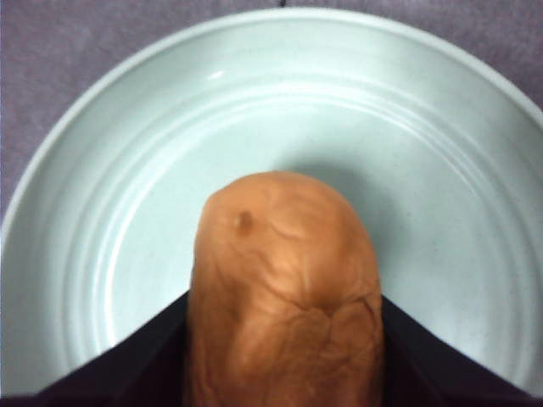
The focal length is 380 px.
Q: Which is further off, the spot at column 347, row 300 or the spot at column 82, row 74?
1. the spot at column 82, row 74
2. the spot at column 347, row 300
A: 1. the spot at column 82, row 74
Q: Is the spot at column 343, row 259 more distant from the camera than 3 inches?
1. Yes
2. No
A: 1. Yes
Q: How far back from the lens is the spot at column 464, row 65?
1. 8.2 inches
2. 4.5 inches
A: 2. 4.5 inches
Q: Check: the spot at column 333, row 52 nearer than 2.7 inches to camera?
1. No
2. Yes
A: 1. No
Q: The spot at column 125, row 308 closer than 4 inches to the lens?
1. Yes
2. No
A: 2. No
Q: How far is the spot at column 312, row 257 from where the picture was taken?
1. 3.4 inches
2. 5.2 inches
A: 1. 3.4 inches
